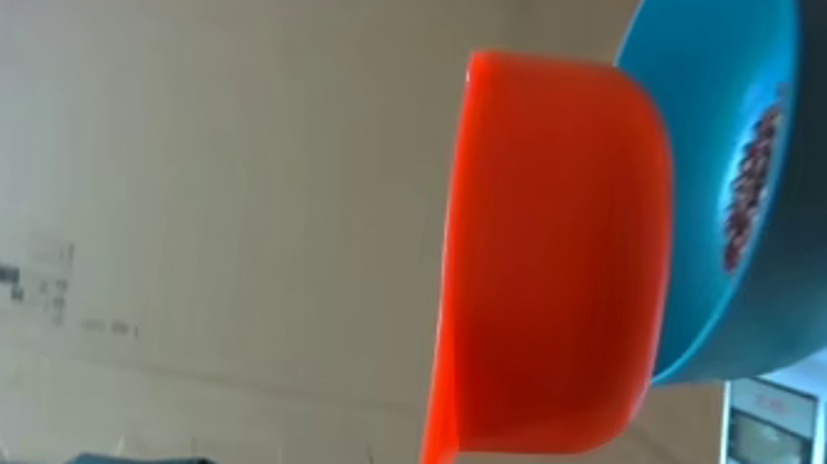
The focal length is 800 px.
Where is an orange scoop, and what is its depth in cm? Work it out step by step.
Pixel: (561, 188)
Endpoints: (435, 351), (648, 375)
Span in pixels = √((648 − 435)² + (375 − 351)²) = 214 px
Physical span ≈ 2.8 cm
Depth = focal length × physical span ÷ span in pixels = 800 × 2.8 ÷ 214 = 10.5 cm
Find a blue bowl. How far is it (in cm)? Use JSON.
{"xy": [764, 28], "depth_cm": 31.9}
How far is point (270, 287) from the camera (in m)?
1.041
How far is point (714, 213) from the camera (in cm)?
36.4
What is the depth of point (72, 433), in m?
1.033
